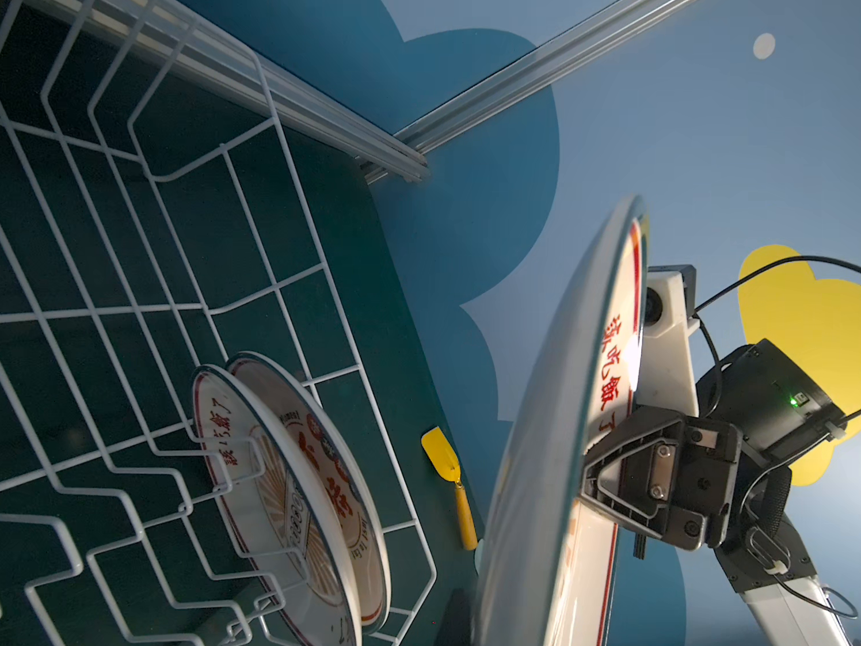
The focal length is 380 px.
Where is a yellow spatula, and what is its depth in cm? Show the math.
Position in the image: (442, 455)
Edges: (431, 430), (477, 543)
Apparent size = √((477 - 431)² + (543 - 430)²) = 122 px
Physical size ≈ 19.5 cm
Depth = focal length × physical size / apparent size = 380 × 19.5 / 122 = 60.7 cm
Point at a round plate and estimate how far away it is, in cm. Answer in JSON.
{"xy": [281, 512], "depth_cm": 27.5}
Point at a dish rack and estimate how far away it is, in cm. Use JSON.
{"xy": [66, 373], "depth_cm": 23.2}
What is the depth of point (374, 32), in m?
0.405
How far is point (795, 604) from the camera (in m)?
0.283
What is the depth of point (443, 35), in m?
0.448
